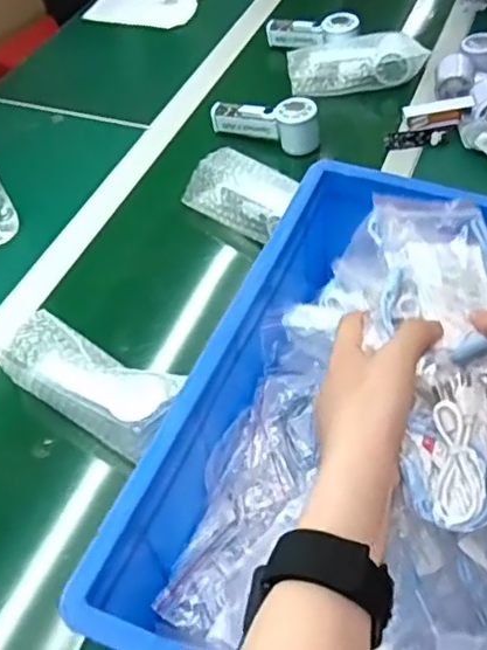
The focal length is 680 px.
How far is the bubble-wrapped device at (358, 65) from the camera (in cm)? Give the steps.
Endpoints: (288, 77), (430, 52)
Physical size ≈ 22.3 cm
Size in pixels = √((430 − 288)² + (77 − 52)²) = 144 px
Distance = focal length × physical size / size in pixels = 680 × 22.3 / 144 = 105.3 cm
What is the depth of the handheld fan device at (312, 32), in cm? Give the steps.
Endpoints: (266, 36), (360, 25)
Physical size ≈ 15.1 cm
Size in pixels = √((360 − 266)² + (36 − 25)²) = 95 px
Distance = focal length × physical size / size in pixels = 680 × 15.1 / 95 = 108.1 cm
